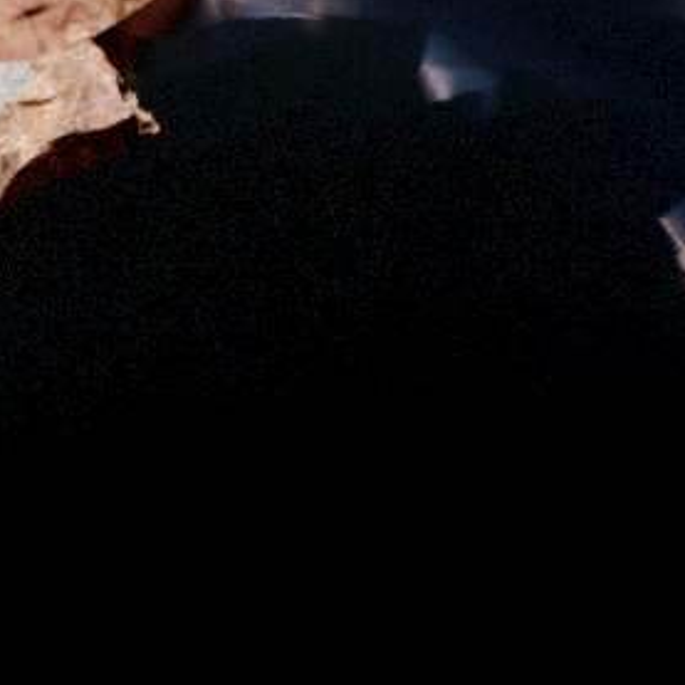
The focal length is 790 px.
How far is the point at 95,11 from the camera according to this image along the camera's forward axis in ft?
36.1

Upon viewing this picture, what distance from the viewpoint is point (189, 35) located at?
11.1m

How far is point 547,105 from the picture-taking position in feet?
35.7

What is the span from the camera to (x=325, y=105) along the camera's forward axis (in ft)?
34.5
